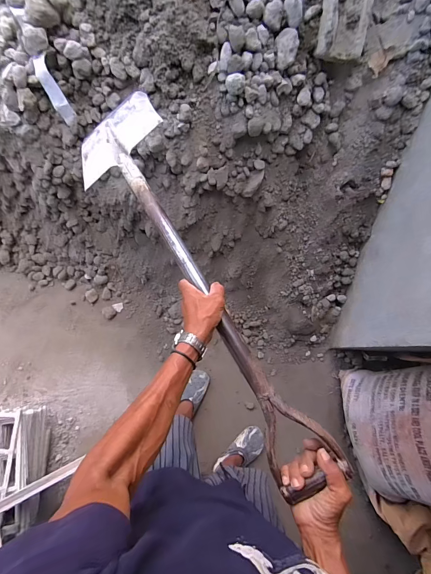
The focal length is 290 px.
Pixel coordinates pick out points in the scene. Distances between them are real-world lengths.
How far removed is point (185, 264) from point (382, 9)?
37.35 inches

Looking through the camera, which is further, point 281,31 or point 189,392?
point 189,392

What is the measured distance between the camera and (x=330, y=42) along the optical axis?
2.673ft

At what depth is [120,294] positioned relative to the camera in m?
1.365

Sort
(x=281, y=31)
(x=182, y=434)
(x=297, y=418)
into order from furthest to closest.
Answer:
(x=281, y=31) → (x=182, y=434) → (x=297, y=418)

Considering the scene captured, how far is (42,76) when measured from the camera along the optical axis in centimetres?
84.9

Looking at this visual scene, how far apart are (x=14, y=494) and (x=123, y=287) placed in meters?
0.840

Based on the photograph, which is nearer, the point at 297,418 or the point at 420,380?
the point at 297,418

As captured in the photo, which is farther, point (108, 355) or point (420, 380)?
point (108, 355)

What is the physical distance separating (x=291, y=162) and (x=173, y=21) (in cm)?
52.0

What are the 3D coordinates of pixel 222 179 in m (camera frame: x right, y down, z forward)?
(0.022, -0.356, 0.989)

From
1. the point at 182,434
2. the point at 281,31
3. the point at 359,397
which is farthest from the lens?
the point at 359,397

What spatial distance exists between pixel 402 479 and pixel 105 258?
1.442 metres

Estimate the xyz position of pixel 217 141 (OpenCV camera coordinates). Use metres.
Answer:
(0.006, -0.451, 0.927)

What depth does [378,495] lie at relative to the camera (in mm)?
1232

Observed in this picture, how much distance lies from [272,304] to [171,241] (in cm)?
83.2

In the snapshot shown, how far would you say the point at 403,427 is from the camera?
40.95 inches

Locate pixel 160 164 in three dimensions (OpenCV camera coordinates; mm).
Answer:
(-186, -412, 995)

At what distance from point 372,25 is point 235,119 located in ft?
1.528

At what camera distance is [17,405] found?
122.5cm

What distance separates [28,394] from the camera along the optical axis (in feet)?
4.088

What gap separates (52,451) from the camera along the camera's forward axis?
1.172 meters

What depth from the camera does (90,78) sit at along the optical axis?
88.0 cm
